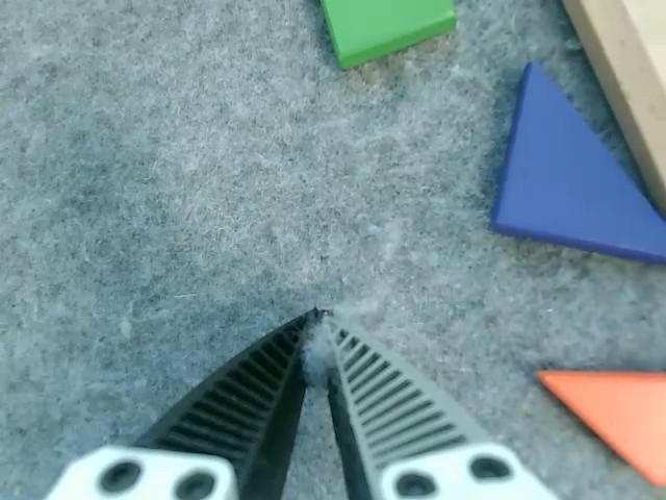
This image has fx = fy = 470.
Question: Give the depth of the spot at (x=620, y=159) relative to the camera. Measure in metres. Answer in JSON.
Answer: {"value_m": 0.124}

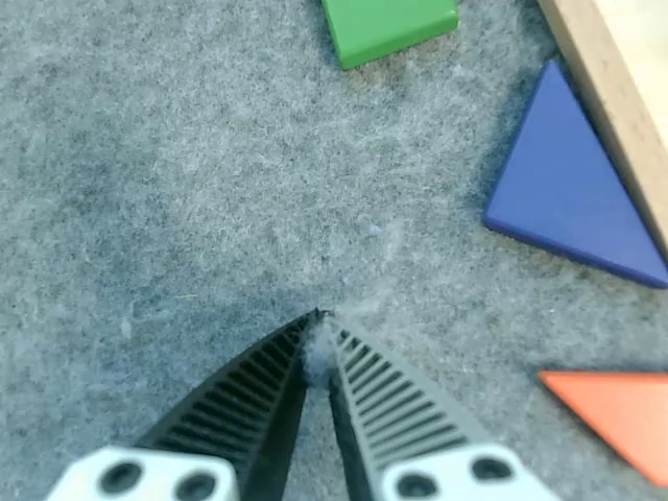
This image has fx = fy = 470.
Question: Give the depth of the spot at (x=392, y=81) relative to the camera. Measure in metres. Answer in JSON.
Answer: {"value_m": 0.138}

